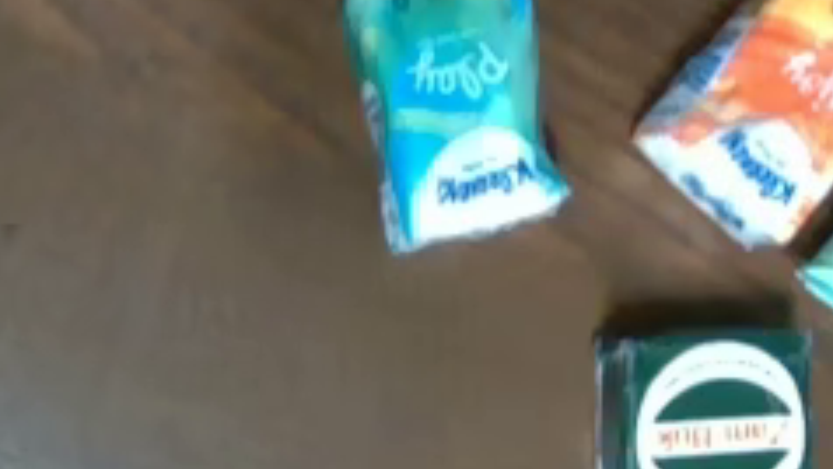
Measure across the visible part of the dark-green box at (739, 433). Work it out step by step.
Real size ≈ 6.6 cm
Endpoints: (601, 437), (815, 432)
Size in pixels = sqrt((815 - 601)^2 + (437 - 432)^2) = 214 px
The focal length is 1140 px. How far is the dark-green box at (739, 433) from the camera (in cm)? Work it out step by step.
Distance from the camera = focal length * real size / size in pixels = 1140 * 6.6 / 214 = 35.2 cm
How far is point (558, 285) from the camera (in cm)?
35.6
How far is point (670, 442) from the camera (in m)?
0.34
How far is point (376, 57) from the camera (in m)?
0.31
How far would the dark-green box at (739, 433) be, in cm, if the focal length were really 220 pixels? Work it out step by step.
Distance from the camera = focal length * real size / size in pixels = 220 * 6.6 / 214 = 6.8 cm
